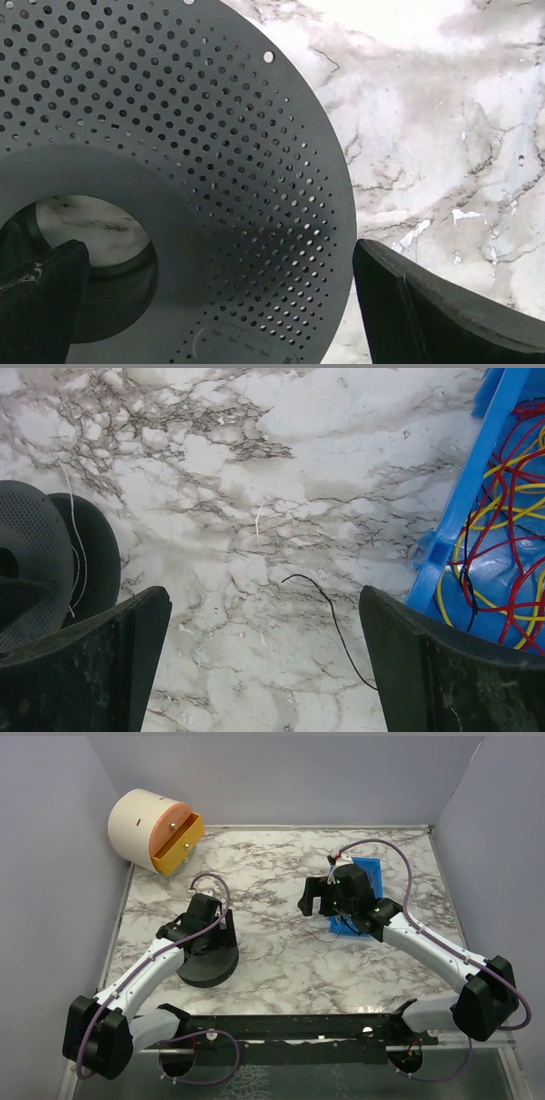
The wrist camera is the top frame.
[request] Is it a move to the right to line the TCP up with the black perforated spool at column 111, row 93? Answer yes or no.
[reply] no
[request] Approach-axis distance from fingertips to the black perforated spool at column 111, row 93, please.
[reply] 30 millimeters
